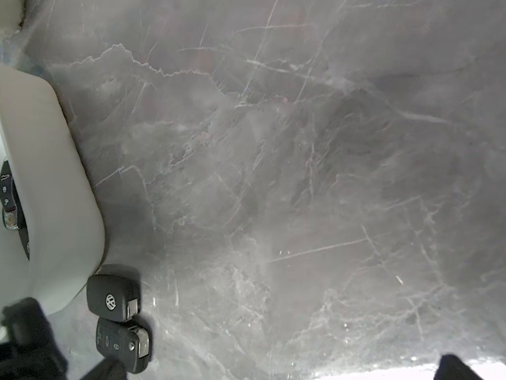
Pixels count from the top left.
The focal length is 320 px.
Q1. If you cut the picture in two and binned the half without the clamped car key located at (114, 292), which half, right or left, did you bin?
A1. right

Q2. To get the black buttoned car key located at (124, 339) out of the picture by the shortest sideways route, do I slide it right or left?
A2. left

Q3. Should the camera swing left or right to carry the black buttoned car key located at (124, 339) away from the centre of the view?
A3. right

